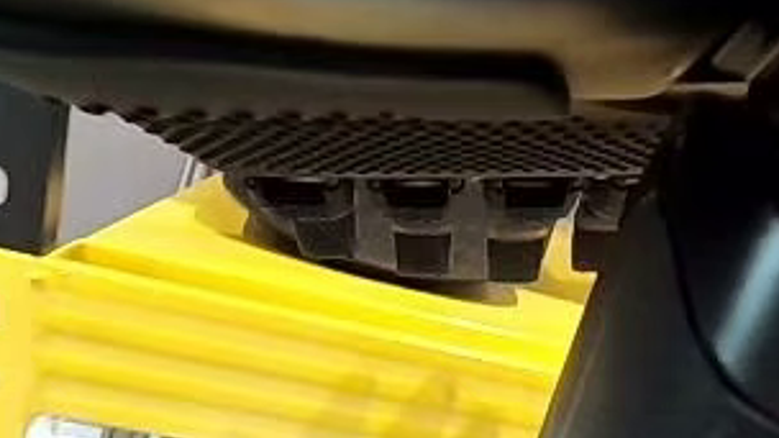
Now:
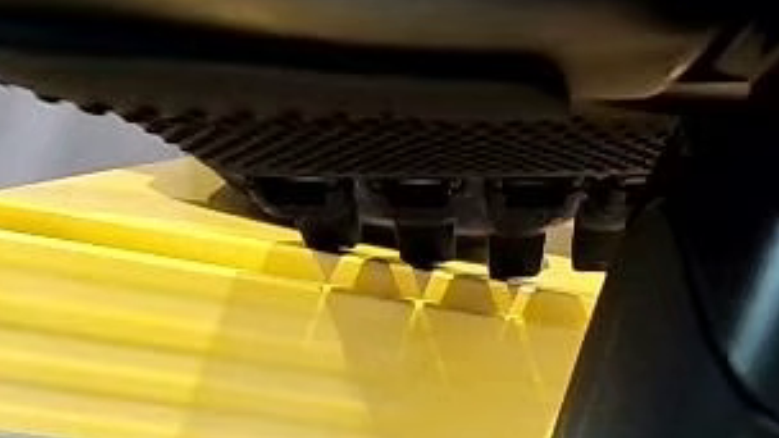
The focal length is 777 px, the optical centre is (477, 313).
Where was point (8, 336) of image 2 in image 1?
[110, 351]
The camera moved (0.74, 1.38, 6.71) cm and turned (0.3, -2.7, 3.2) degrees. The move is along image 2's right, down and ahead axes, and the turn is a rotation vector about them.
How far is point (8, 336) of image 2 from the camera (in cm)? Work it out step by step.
Match in image 1: (110, 351)
Lens distortion: small
Corrected for the turn = (110, 351) rotated by (-0.3, 2.7, -3.2) degrees = (156, 373)
Disparity in x = 156 - 8 = 148 px
Pixels from centre = 156 - 477 = -321 px
Depth = (focal length * move right - pixels from centre * move ahead) / disparity = (777 * 0.74 - (-321) * 6.71) / 148 = (574.98 - (-2153.91)) / 148 = 2728.89 / 148 = 18.4 cm
